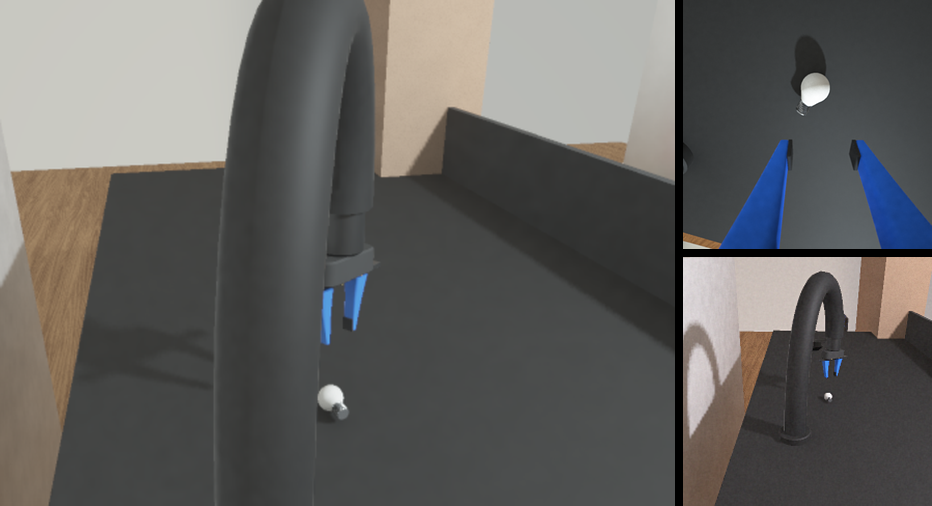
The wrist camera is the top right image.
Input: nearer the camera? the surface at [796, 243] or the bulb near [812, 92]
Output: the bulb near [812, 92]
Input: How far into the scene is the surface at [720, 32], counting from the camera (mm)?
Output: 154mm
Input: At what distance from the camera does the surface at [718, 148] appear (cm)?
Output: 25.5cm
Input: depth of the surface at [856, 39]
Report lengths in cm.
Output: 14.9cm
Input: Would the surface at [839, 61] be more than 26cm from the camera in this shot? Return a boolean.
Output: false
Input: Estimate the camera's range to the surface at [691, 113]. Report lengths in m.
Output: 0.217m
